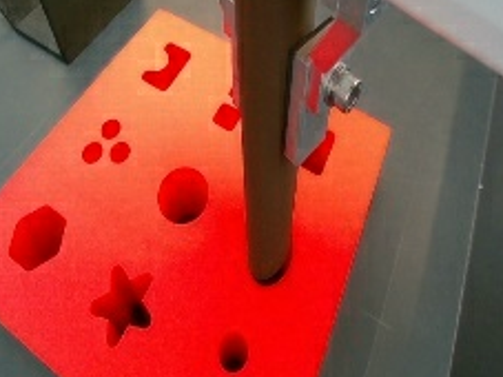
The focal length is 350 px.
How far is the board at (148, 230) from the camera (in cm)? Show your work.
Real size ≈ 22.6 cm
Edge pixels: (24, 167), (331, 325)
Apparent size = √((331 − 24)² + (325 − 167)²) = 345 px
Depth = focal length × real size / apparent size = 350 × 22.6 / 345 = 22.9 cm
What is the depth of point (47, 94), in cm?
34.6
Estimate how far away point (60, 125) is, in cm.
26.5
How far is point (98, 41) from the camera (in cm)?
38.3
